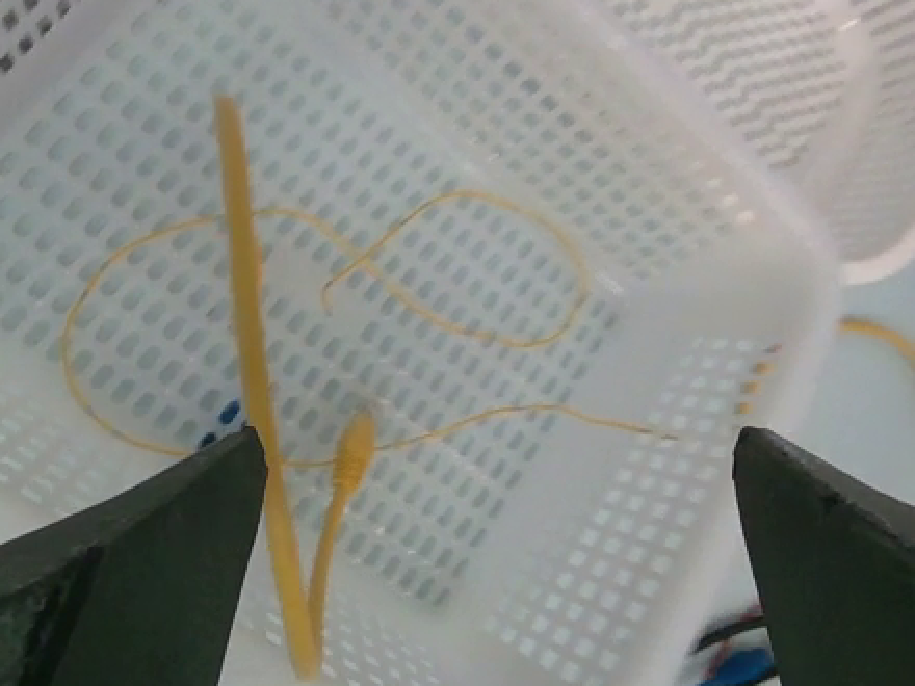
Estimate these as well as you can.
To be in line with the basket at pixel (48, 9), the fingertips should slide 17cm to the left.
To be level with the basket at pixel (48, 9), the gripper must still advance 21cm.
